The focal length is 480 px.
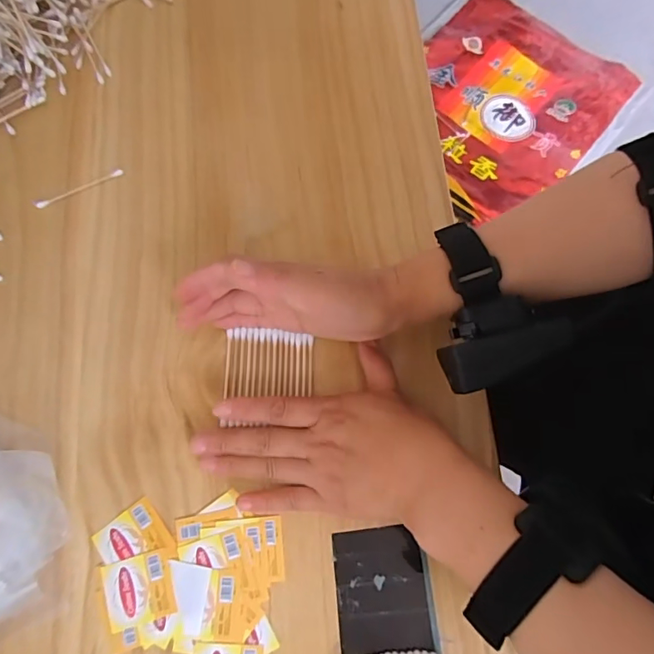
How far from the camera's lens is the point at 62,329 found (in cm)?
34.3

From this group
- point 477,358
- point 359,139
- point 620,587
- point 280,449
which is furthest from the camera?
point 359,139

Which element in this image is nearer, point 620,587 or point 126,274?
point 620,587

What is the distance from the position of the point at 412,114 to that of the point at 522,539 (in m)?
0.332

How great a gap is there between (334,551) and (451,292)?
0.601 feet

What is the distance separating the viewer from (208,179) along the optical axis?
0.382 m

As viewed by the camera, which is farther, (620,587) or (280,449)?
(280,449)

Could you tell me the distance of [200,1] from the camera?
42.7 centimetres

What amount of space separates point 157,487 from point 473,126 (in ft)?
3.208

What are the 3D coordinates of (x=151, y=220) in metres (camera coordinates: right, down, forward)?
(-0.137, -0.082, 0.363)

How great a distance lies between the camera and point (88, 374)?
0.335 metres

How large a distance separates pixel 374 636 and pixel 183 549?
0.133 metres

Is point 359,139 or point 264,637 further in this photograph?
point 359,139

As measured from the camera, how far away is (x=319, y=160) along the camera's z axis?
391mm

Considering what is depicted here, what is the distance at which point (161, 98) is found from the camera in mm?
400

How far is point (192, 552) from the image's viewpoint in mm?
309

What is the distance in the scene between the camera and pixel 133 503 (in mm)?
316

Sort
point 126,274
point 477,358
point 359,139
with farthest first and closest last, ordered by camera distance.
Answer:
point 359,139, point 126,274, point 477,358

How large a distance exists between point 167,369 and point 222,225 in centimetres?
11.8

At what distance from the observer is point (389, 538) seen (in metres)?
0.318

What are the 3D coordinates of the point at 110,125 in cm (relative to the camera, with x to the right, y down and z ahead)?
(-18.3, -17.0, 39.0)

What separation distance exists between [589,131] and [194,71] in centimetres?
92.0

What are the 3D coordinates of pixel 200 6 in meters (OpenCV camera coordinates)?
(-0.116, -0.291, 0.424)
